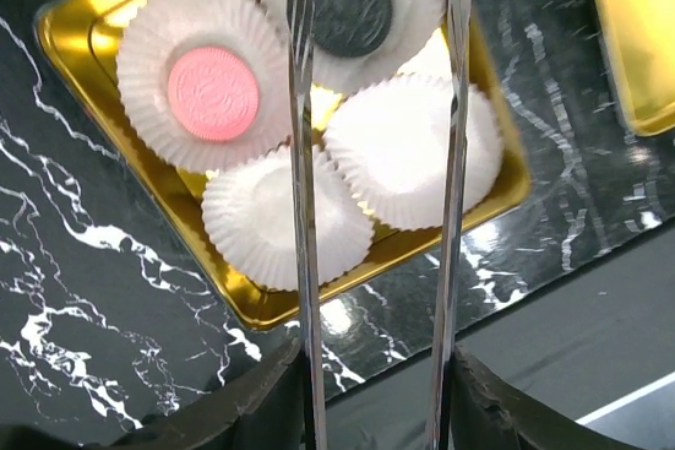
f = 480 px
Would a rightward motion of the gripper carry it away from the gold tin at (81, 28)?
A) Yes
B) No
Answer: A
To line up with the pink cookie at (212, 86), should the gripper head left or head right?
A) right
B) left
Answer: B
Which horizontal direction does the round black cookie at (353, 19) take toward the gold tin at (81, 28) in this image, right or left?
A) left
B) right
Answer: A
